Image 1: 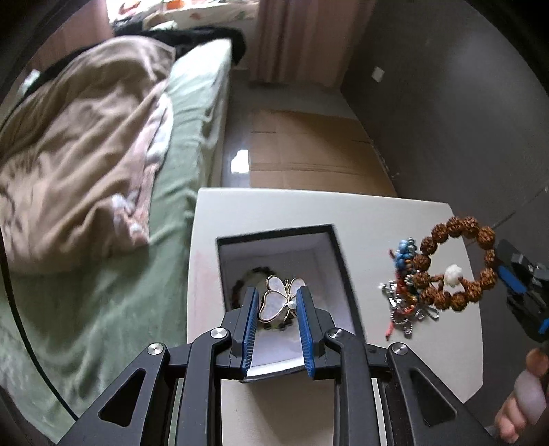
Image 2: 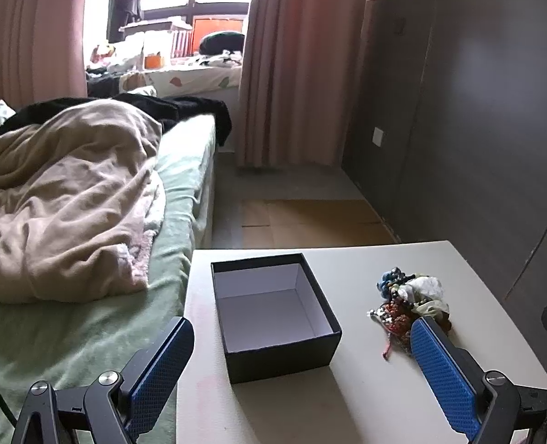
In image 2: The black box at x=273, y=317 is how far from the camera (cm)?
30.0 cm
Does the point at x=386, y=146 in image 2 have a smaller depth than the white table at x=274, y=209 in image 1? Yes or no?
no
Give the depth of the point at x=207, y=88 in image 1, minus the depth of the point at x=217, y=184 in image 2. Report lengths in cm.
-115.7 cm
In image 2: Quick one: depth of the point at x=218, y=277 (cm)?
29.9 cm
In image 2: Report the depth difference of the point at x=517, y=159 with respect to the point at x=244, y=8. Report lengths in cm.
-145.1 cm
